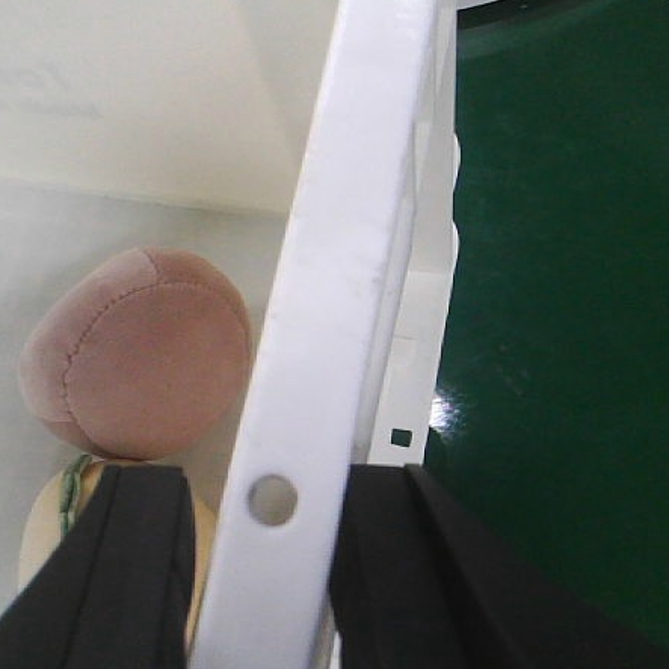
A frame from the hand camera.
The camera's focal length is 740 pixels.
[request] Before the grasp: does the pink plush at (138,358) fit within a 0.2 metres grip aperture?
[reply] Yes
